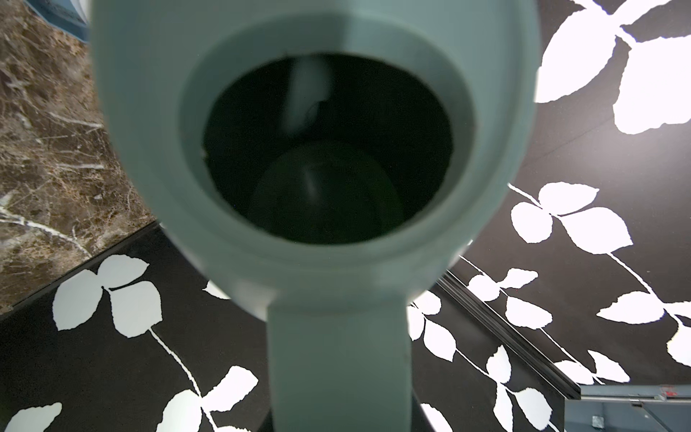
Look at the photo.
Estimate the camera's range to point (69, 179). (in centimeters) 27.8
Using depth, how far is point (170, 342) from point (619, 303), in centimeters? 81.3
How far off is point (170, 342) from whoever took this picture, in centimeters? 42.1
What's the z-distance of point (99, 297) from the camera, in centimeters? 41.8
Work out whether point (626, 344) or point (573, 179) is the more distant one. point (626, 344)
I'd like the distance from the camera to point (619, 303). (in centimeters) 44.6
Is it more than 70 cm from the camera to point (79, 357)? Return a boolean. false
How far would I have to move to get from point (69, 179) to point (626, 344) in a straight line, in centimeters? 94.5
